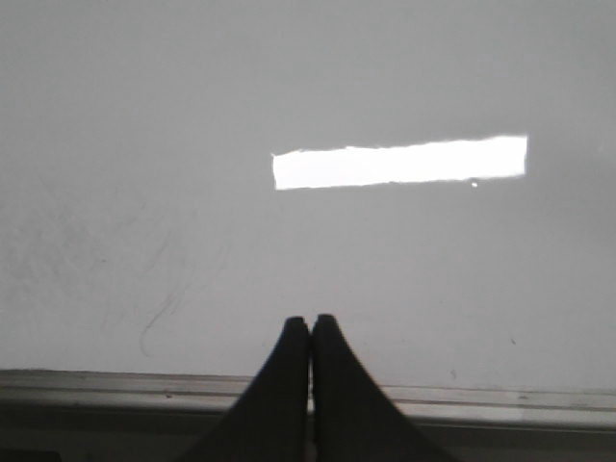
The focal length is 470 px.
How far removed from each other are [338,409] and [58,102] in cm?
36.9

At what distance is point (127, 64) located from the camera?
367 mm

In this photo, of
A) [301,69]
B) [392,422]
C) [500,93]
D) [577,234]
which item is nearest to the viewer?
[392,422]

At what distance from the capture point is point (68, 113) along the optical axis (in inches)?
14.08

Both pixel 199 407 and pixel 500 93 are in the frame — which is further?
pixel 500 93

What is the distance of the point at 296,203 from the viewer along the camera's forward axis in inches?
12.14

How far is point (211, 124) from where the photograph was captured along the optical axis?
33.9cm

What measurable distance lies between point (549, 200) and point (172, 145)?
0.251 metres

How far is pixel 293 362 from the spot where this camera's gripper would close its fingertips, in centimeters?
2.8

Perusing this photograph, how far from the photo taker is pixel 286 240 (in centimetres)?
30.0

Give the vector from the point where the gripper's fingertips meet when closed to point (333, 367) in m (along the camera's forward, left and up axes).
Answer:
(-0.029, -0.003, 0.005)

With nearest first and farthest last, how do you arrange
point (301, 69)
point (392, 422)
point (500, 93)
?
1. point (392, 422)
2. point (500, 93)
3. point (301, 69)

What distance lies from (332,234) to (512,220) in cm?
10.9

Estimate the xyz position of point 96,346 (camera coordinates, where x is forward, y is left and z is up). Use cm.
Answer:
(29.1, 13.2, -7.7)

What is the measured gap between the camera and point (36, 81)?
1.223 feet

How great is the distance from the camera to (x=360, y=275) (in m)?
0.286

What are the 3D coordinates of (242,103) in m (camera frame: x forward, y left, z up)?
(0.342, 0.051, 0.085)

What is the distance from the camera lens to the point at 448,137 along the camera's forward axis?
311 mm

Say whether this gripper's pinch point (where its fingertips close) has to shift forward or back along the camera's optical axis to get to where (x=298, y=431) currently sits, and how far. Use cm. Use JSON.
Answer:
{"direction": "back", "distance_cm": 4.9}

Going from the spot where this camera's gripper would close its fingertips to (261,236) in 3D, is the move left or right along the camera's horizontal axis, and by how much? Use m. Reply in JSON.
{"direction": "left", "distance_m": 0.033}

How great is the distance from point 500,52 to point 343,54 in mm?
108

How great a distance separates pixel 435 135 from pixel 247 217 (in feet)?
0.444

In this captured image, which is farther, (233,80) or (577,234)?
(233,80)

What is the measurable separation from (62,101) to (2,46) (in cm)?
8.7

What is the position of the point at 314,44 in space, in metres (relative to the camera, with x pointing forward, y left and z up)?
(0.351, -0.002, 0.131)

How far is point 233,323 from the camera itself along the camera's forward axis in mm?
285

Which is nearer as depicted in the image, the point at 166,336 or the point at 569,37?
the point at 166,336
